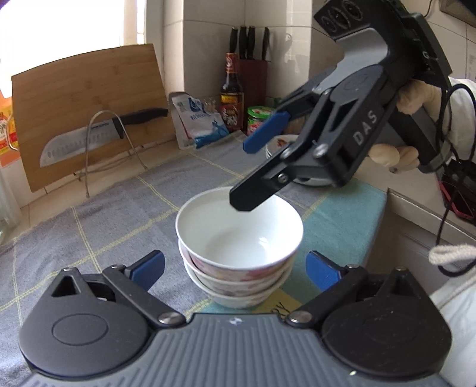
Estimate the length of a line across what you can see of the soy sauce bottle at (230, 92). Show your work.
Physical size ≈ 6.4 cm
Edge pixels: (220, 92), (243, 92)
Apparent size = 243 − 220 = 23 px
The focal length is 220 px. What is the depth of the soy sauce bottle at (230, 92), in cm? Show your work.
Distance = focal length × physical size ÷ apparent size = 220 × 6.4 ÷ 23 = 61.2 cm
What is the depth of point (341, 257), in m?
0.268
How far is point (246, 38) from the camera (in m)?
0.580
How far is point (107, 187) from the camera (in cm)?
39.9
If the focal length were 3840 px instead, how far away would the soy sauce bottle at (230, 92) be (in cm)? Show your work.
Distance = focal length × physical size ÷ apparent size = 3840 × 6.4 ÷ 23 = 1068.5 cm
